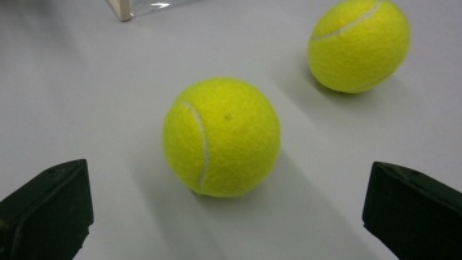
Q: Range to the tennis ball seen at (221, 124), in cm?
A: 12.9
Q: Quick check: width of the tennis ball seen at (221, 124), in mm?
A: 60
